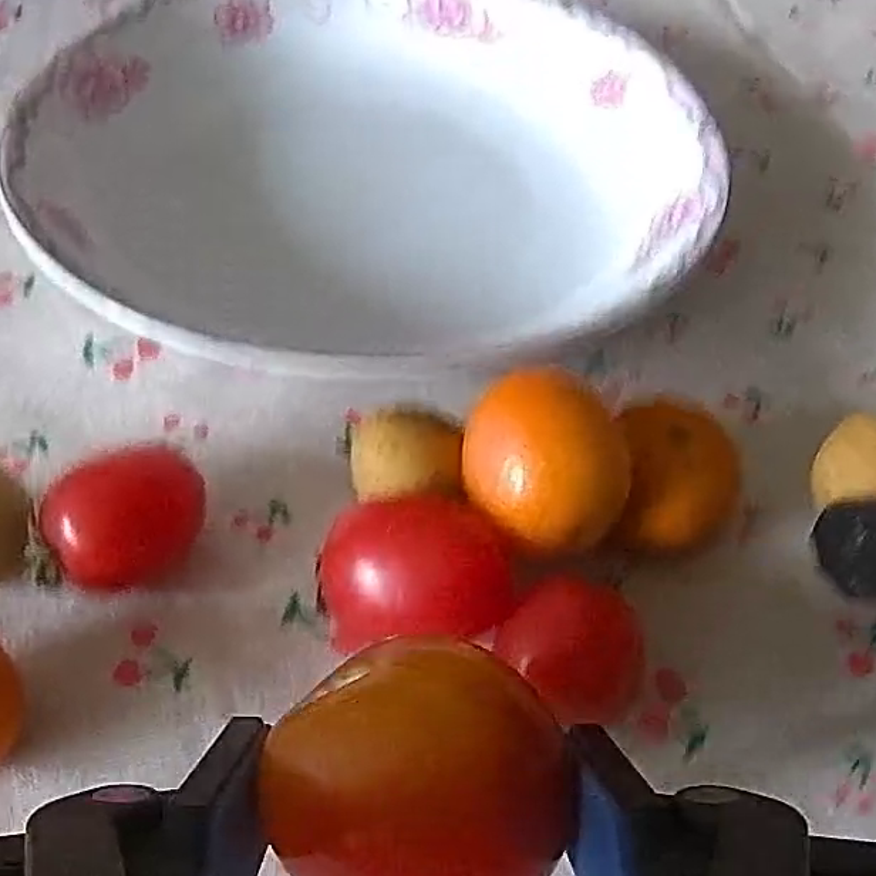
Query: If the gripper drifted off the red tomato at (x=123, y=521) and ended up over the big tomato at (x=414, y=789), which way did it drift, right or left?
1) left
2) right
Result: 2
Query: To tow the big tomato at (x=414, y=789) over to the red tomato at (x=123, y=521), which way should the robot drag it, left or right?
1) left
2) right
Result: 1
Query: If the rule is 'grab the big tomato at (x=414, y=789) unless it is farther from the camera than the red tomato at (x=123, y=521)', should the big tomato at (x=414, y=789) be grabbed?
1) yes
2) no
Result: 1
